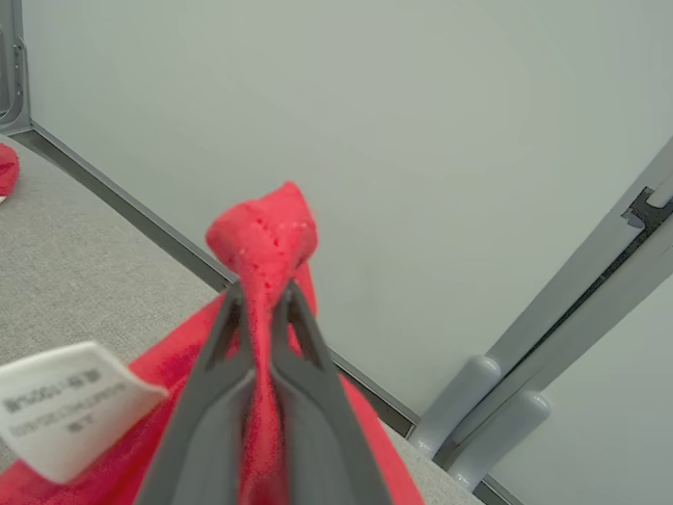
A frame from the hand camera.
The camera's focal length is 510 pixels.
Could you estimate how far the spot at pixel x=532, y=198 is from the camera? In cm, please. 56.2 cm
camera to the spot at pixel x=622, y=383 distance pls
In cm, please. 59.4 cm
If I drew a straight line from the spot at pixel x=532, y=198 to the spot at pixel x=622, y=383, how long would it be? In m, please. 0.221 m
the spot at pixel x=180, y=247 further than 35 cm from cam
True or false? true
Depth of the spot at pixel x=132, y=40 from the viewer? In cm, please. 70.6 cm
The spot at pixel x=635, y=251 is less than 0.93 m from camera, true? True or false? true
